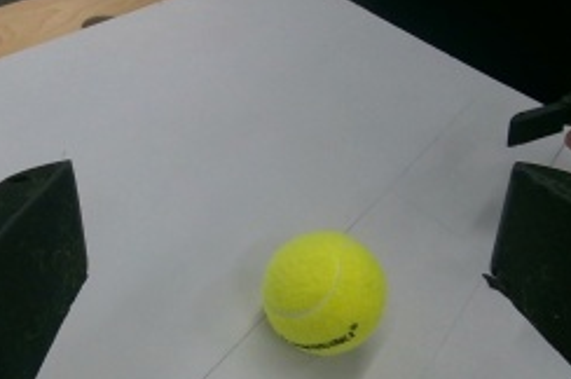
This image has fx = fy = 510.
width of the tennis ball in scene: 6 centimetres
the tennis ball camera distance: 25 centimetres
